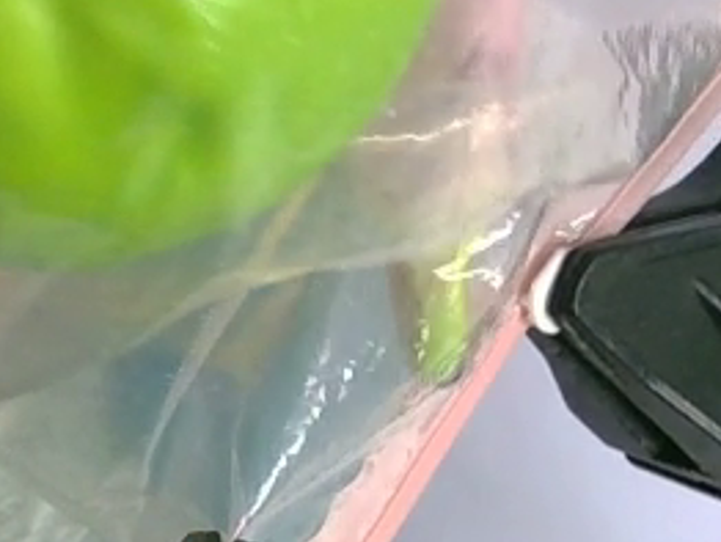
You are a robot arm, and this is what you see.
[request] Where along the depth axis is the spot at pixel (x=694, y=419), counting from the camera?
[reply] Approximately 22.0 cm.
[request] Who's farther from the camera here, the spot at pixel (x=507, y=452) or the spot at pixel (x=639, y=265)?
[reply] The farther one is the spot at pixel (x=507, y=452).
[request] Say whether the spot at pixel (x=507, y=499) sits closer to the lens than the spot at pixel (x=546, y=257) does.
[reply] No
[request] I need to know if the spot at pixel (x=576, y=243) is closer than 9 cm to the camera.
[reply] No
